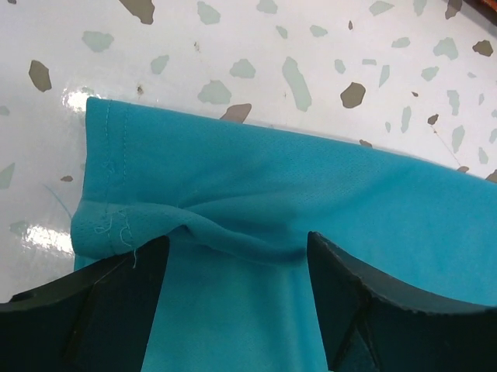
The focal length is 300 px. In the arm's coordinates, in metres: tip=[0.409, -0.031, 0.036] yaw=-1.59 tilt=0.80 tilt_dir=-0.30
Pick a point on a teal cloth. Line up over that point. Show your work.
Teal cloth: at (237, 193)
Spot straight below the gripper: (236, 238)
Error right in the image: about 0.004 m
Error up in the image: about 0.020 m
Image right, in the arm's axes = (cos(yaw), sin(yaw)) = (cos(-1.59), sin(-1.59)) = (-0.019, -1.000)
Image up, in the arm's axes = (-sin(yaw), cos(yaw)) = (1.000, -0.019)
Move = error right * image right + error up * image up = 0.004 * (-0.019, -1.000) + 0.020 * (1.000, -0.019) = (0.020, -0.004) m
Target = tip + move = (0.409, -0.031) + (0.020, -0.004) = (0.429, -0.035) m
Distance to move = sqrt(0.020^2 + (-0.004)^2) = 0.02040 m
Lined up to begin with (within 0.02 m)? 0.02040 >= 0.02, so no
